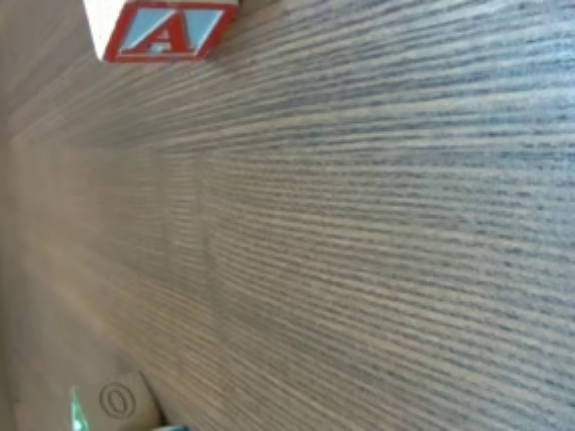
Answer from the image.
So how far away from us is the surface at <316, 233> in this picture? 0.148m
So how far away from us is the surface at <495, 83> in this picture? 0.099m
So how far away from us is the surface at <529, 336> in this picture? 0.099m
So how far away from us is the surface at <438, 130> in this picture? 0.111m
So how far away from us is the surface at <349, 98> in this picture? 0.131m
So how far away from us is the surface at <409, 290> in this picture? 0.123m
